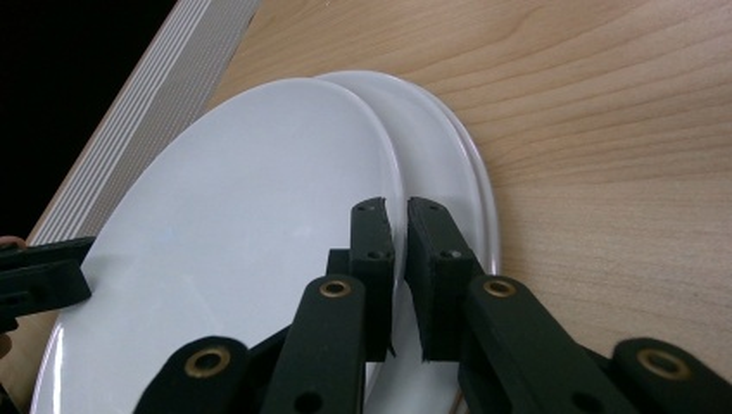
### From point (418, 204), how far is the white top plate @ (223, 233)? Roughly is fine.
13cm

### point (128, 135) or point (344, 202) nearer to camera
point (344, 202)

### How much distance separates the camera from point (311, 206)? Roughly is fine.
17cm

### distance from camera to the white top plate @ (223, 233)? Roughly is fine.
20cm

### From this vantage point, how far off is point (646, 52)? Roughly is fine.
12cm

### Distance, point (311, 206) to point (344, 202)? Roughly is fine.
2cm

### Along the viewing direction, how far away is point (418, 204)? Roughly is fine.
10cm

